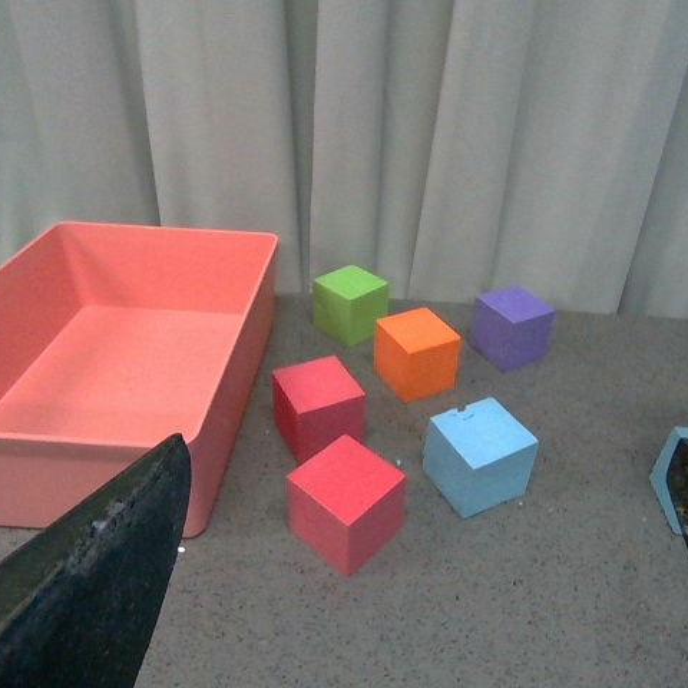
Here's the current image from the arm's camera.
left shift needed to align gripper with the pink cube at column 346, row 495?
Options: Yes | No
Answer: Yes
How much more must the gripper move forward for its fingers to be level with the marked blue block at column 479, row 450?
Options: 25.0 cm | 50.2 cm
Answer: 25.0 cm
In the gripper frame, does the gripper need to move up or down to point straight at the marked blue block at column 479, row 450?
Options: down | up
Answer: down
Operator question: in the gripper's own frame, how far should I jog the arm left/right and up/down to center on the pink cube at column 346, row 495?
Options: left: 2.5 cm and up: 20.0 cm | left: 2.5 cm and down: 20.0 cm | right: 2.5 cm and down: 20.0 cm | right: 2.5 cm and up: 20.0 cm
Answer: left: 2.5 cm and down: 20.0 cm
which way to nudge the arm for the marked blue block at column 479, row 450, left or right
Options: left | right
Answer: right
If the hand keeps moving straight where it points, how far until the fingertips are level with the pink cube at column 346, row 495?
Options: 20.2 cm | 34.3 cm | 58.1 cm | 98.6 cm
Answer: 20.2 cm
